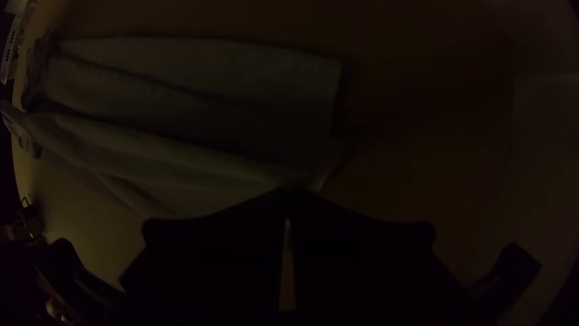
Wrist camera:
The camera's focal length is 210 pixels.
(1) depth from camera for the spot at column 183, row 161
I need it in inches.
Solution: 5.3in
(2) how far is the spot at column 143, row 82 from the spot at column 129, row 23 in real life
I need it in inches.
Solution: 3.3in
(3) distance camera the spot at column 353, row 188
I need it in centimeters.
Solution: 18.0cm
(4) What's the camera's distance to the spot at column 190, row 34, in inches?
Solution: 6.1in
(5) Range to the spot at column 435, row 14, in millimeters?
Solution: 159mm
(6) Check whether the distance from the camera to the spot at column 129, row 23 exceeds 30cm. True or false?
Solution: false
